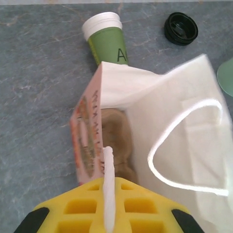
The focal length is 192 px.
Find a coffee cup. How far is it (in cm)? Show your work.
Position in the image: (106, 41)
Opposite edges: (88, 43), (123, 37)
Size in pixels = √((123 - 88)² + (43 - 37)²) = 36 px
Actual size ≈ 7.8 cm
Depth = focal length · actual size / size in pixels = 192 · 7.8 / 36 = 41.6 cm
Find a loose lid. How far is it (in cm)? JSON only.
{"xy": [180, 28], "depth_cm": 51.1}
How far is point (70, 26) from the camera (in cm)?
47.3
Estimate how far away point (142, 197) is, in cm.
7.2
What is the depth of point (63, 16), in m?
0.476
